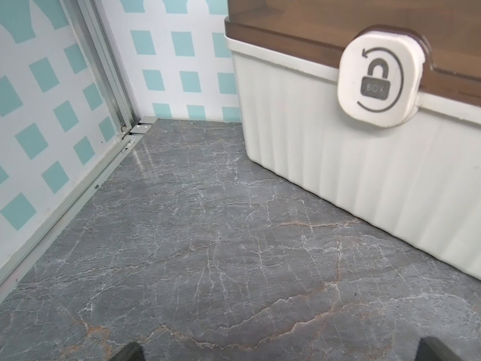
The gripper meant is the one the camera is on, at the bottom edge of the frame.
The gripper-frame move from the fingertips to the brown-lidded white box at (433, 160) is 104 millimeters to the right, 32 millimeters up and 113 millimeters forward.
